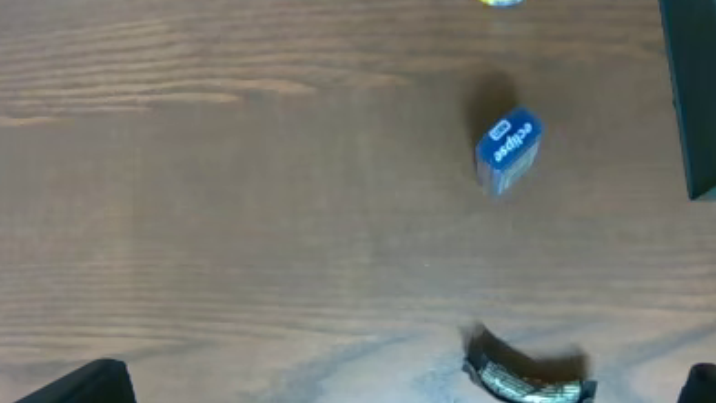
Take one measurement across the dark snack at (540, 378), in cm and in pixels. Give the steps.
Actual size: about 7.8 cm
Opposite edges: (466, 358), (594, 393)
Size in the image = sqrt((594 - 466)^2 + (393 - 358)^2) = 133 px
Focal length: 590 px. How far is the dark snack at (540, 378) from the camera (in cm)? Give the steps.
Distance from the camera = focal length * actual size / size in the image = 590 * 7.8 / 133 = 34.6 cm
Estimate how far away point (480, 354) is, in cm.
36.6
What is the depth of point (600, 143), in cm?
41.0
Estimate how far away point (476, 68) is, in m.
0.435
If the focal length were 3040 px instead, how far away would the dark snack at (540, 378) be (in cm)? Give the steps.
Distance from the camera = focal length * actual size / size in the image = 3040 * 7.8 / 133 = 178.3 cm
